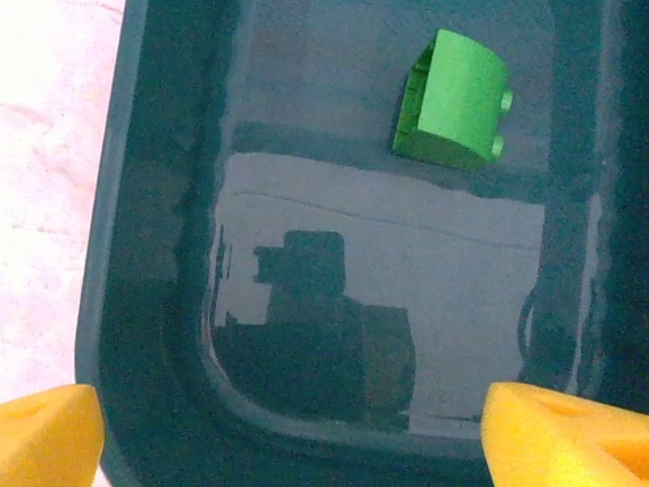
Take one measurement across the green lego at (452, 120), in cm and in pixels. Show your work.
Physical size ≈ 4.0 cm
Opposite edges: (443, 164), (471, 40)
Apparent size = sqrt((471 - 443)^2 + (164 - 40)^2) = 127 px
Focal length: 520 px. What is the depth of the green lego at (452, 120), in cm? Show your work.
Depth = focal length * physical size / apparent size = 520 * 4.0 / 127 = 16.4 cm
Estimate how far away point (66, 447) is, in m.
0.08
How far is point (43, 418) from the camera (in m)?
0.07
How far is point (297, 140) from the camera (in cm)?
18.3
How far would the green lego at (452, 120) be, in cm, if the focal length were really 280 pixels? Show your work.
Depth = focal length * physical size / apparent size = 280 * 4.0 / 127 = 8.8 cm
